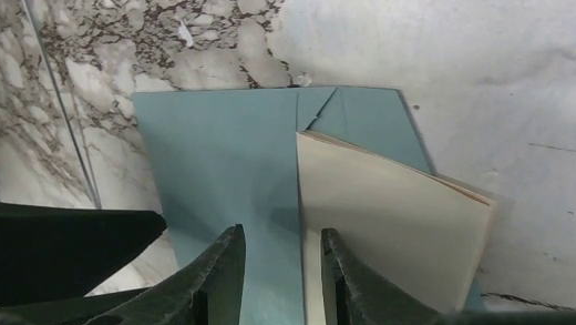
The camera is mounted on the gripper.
How far must the end effector move forward until its tips are level with the teal envelope at pixel (220,146)? (in m)
0.039 metres

left or right for the teal envelope at pixel (220,146)
left

